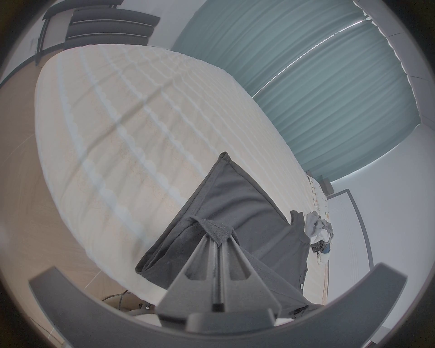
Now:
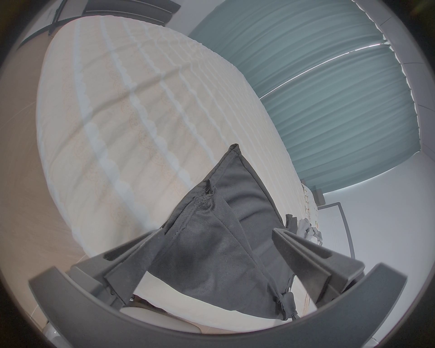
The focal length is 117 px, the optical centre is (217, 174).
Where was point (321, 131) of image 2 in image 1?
[319, 120]
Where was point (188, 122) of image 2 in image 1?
[174, 140]
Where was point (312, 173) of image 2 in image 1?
[317, 163]
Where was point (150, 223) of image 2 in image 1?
[147, 238]
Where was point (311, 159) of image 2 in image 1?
[314, 149]
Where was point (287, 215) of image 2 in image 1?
[292, 212]
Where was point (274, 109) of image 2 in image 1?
[270, 104]
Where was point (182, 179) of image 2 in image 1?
[173, 196]
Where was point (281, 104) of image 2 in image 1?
[275, 98]
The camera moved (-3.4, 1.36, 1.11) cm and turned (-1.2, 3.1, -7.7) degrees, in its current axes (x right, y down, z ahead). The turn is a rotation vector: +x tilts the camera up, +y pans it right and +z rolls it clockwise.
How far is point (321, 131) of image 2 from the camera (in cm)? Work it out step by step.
In image 1: (319, 120)
Lens distortion: too large to triangulate
Estimated depth ≈ 107.7 cm
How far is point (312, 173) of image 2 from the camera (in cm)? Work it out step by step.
In image 1: (317, 163)
Lens distortion: too large to triangulate
Estimated depth ≈ 140.4 cm
